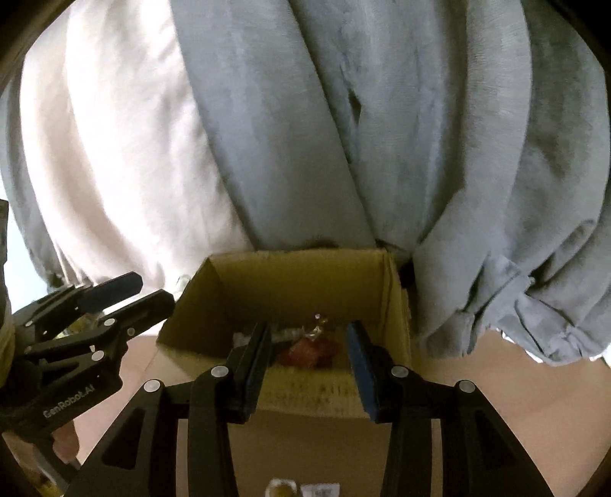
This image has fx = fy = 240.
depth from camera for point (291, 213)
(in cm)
24.4 centimetres

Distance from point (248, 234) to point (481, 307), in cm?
30.5 centimetres

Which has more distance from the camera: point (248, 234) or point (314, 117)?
Point (248, 234)

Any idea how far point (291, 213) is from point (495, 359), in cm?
35.7 centimetres

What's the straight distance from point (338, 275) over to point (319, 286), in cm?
3.2 centimetres

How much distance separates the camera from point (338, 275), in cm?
27.9 centimetres

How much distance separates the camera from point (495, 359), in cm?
24.7 centimetres

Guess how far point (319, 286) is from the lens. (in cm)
29.6 centimetres

